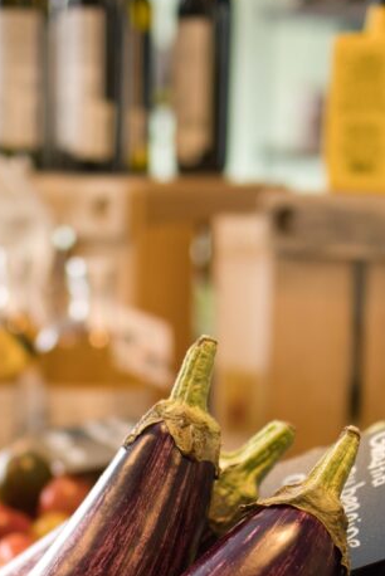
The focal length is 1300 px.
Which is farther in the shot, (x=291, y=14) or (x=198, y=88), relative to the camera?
(x=291, y=14)

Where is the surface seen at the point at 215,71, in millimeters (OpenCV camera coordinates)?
(32, -298, 1803)

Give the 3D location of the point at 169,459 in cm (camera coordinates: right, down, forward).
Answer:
(-1, 9, 64)

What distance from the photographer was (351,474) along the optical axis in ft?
2.35

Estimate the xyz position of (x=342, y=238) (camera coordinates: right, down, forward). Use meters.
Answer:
(0.16, -0.05, 1.40)

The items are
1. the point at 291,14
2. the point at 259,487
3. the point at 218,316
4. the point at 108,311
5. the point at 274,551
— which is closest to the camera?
the point at 274,551

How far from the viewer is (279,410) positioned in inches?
58.1

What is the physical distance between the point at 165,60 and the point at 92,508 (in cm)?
379

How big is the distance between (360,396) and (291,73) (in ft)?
10.2

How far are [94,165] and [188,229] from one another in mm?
159

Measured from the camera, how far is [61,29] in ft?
5.79

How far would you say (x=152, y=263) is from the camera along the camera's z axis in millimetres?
1785

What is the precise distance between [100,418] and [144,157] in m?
0.63

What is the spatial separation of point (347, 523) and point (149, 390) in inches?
27.3

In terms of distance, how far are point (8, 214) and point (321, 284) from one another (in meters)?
0.44

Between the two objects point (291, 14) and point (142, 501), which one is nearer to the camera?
point (142, 501)

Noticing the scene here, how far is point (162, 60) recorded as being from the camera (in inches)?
171

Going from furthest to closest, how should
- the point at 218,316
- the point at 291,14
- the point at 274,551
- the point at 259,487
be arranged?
the point at 291,14
the point at 218,316
the point at 259,487
the point at 274,551

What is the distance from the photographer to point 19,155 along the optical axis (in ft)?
5.93

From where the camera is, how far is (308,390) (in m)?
1.46

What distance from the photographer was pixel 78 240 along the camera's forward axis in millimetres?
1767

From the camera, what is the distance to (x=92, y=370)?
135cm
